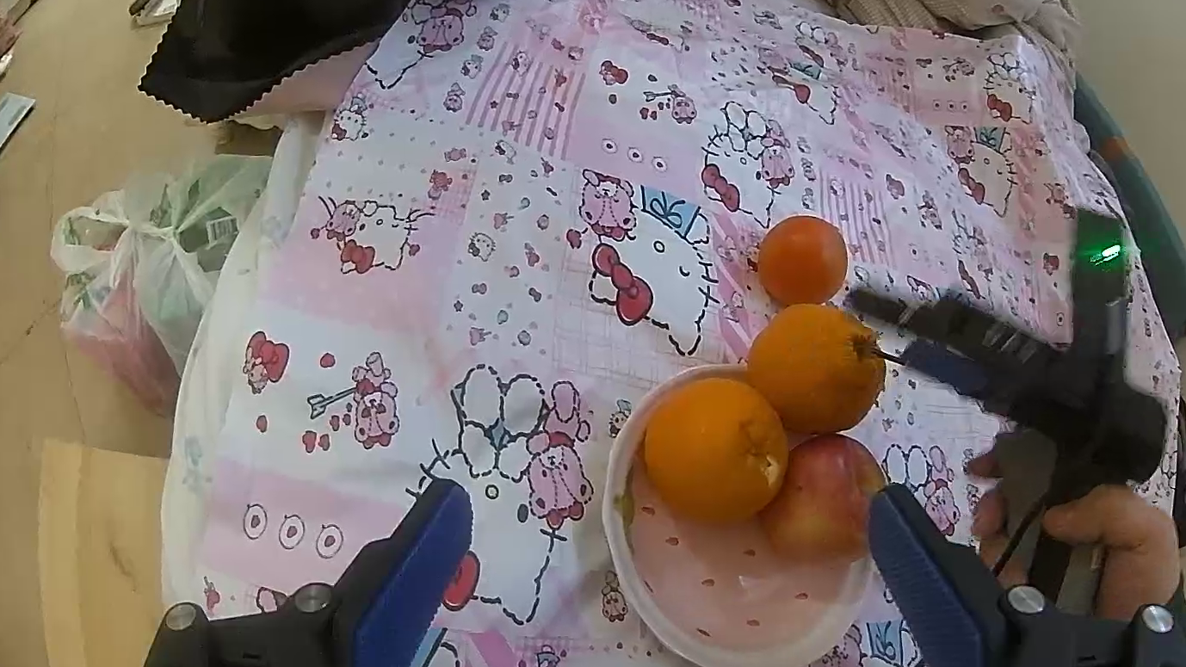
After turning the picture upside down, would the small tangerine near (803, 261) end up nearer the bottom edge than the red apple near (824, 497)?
Yes
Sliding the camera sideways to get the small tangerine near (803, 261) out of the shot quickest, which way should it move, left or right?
Left
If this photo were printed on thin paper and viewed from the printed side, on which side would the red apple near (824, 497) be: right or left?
Right
